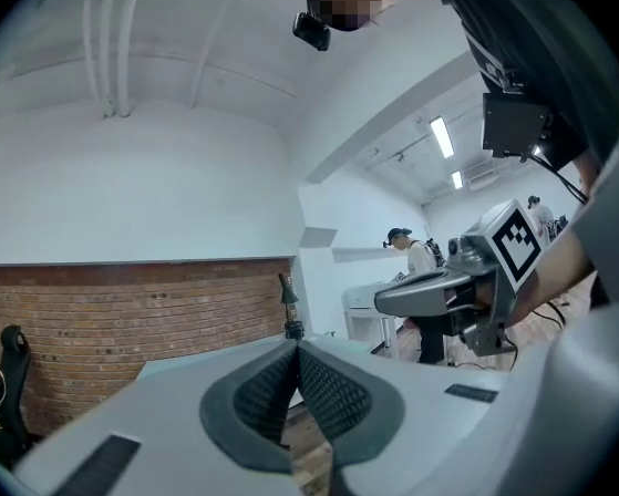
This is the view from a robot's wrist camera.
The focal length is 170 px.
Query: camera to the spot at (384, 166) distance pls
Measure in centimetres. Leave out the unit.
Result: 300.3
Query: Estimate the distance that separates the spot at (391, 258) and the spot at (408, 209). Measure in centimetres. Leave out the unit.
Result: 183.8
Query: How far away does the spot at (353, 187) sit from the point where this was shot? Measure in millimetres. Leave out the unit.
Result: 2509
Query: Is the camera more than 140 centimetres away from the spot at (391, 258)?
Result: yep
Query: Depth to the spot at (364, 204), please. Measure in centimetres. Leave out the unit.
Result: 256.8
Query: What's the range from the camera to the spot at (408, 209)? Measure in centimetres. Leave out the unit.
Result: 394.5
